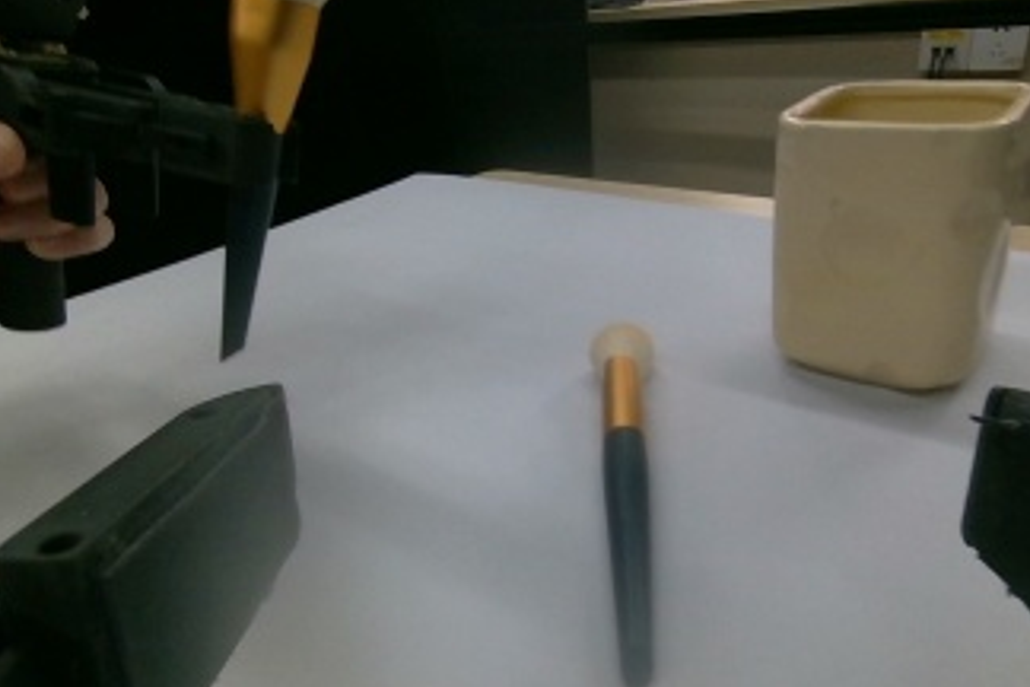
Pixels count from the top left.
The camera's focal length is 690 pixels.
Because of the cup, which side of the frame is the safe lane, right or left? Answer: Left
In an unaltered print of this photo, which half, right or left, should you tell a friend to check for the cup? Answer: Right
